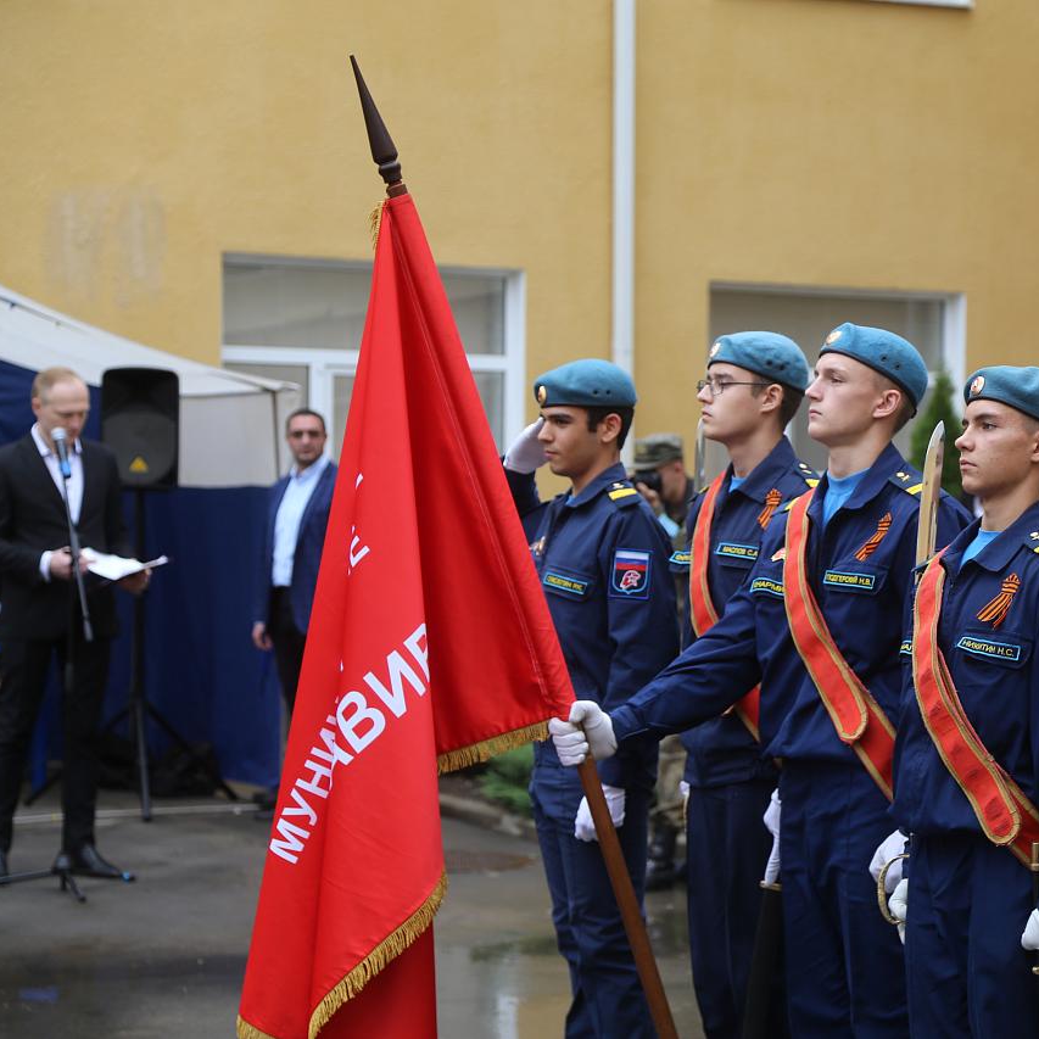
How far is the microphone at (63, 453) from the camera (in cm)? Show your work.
Opposite edges: (57, 427), (69, 478)
True size parallel to the image plane ≈ 23.2 cm
Size in the image = √((69 - 57)² + (478 - 427)²) = 52 px
Focal length ≈ 2140 px
Distance from the camera = focal length × true size / size in the image = 2140 × 23.2 / 52 = 954.8 cm
